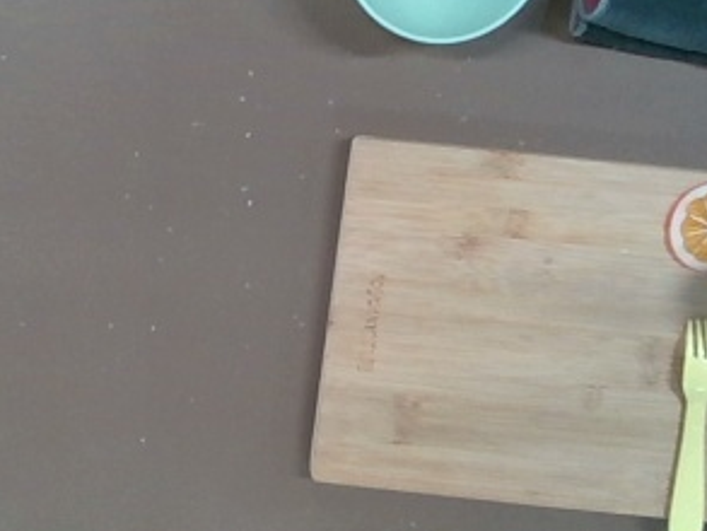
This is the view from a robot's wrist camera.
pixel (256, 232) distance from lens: 62.3cm
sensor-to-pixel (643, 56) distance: 62.3cm
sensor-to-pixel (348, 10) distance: 59.5cm
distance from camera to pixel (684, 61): 62.6cm
